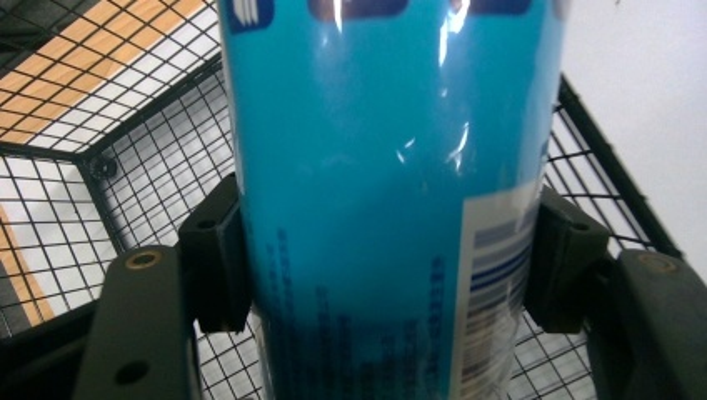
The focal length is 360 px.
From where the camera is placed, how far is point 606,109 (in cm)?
16.8

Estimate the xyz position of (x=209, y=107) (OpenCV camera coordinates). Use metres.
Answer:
(-0.084, -0.054, 0.209)

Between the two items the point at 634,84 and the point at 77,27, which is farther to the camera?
the point at 77,27

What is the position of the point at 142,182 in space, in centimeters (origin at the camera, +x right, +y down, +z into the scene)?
(-12.9, -1.1, 21.9)

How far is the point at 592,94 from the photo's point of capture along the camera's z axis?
16.9 cm

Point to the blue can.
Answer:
(392,200)

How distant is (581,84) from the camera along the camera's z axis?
0.556 ft

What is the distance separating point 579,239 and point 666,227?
13.3 centimetres

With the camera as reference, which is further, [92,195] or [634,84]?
[92,195]

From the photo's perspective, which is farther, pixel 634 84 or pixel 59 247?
pixel 59 247

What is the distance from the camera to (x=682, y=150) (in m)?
0.163

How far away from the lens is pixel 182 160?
0.705ft

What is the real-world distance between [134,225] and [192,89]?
0.091 metres

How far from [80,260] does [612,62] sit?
1.030 feet

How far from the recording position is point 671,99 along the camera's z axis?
16.3 cm

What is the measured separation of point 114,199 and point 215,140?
0.076m

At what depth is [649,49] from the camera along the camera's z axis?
164 mm

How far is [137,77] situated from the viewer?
0.698 ft
